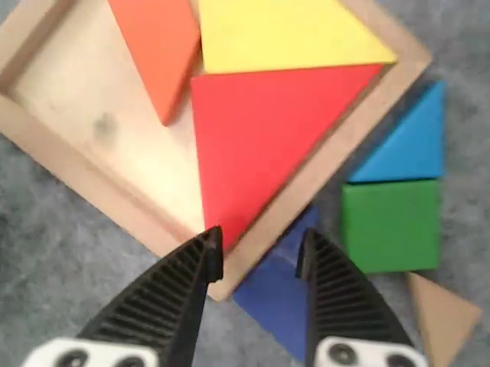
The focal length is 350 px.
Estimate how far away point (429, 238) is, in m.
0.14
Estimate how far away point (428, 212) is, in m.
0.13
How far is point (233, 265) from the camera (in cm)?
13.8
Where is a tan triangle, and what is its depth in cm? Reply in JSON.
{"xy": [444, 325], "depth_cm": 14.2}
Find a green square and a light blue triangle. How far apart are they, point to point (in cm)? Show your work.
Green square: at (390, 225), depth ≈ 13.5 cm
Light blue triangle: at (409, 141), depth ≈ 13.1 cm
Offset in the image plane ≈ 3.3 cm
Depth offset = 13.5 - 13.1 = 0.4 cm
Distance = sqrt(offset in the image plane^2 + depth offset^2) = sqrt(3.3^2 + 0.4^2) = 3.3 cm
